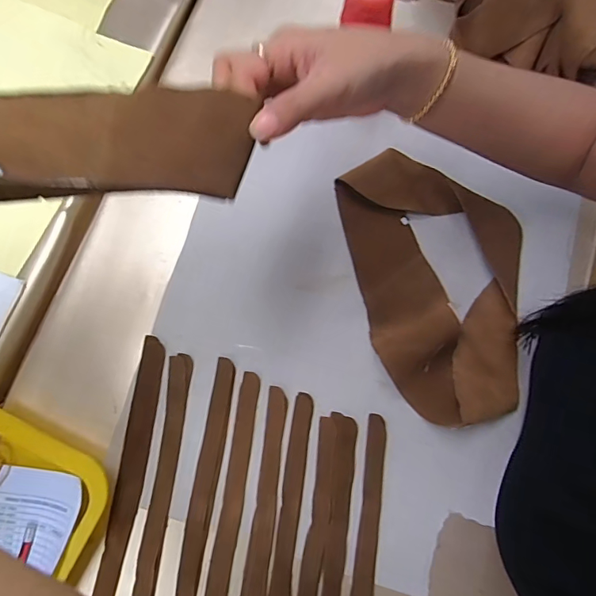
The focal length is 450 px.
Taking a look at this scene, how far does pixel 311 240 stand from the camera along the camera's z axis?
1.601 feet

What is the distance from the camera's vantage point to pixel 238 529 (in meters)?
0.423

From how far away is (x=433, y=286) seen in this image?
18.17 inches

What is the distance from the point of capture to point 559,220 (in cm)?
48.5

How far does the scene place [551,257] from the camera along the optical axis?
1.594ft

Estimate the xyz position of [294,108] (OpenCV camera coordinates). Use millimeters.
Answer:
(-2, -115, 273)

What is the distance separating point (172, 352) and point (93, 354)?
8.5 cm

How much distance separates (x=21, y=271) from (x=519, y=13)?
0.590m

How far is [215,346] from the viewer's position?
459 mm

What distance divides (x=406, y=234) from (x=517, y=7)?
0.263 m

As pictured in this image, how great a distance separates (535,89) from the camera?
0.346 meters

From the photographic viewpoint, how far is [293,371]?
17.89 inches

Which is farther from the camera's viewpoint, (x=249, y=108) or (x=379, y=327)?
(x=379, y=327)

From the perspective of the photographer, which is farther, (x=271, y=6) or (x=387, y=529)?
(x=271, y=6)

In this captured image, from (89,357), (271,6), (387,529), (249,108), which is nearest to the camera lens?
(249,108)

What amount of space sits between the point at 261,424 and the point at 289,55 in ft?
1.060

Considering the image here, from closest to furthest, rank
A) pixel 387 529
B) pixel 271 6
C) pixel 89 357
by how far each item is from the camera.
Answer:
pixel 387 529 → pixel 89 357 → pixel 271 6

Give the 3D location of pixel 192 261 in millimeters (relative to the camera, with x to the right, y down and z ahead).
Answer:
(-112, -39, 477)

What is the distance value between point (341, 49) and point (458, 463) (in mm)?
366

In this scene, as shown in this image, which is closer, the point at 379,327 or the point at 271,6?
the point at 379,327

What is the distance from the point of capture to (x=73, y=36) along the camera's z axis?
536mm

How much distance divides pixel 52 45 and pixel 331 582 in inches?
25.99

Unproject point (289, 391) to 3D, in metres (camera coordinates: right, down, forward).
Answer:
(-0.008, 0.093, 0.448)
